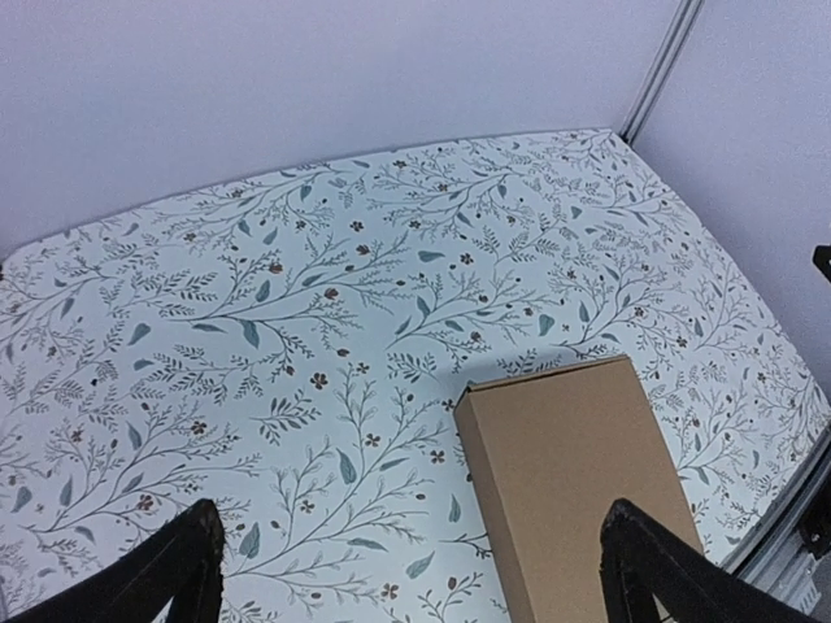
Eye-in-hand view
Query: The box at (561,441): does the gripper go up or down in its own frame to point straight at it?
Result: Move the gripper down.
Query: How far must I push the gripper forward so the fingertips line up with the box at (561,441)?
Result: 21.3 centimetres in the pointing direction.
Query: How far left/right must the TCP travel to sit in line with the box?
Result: Best guess: 12.9 centimetres right.
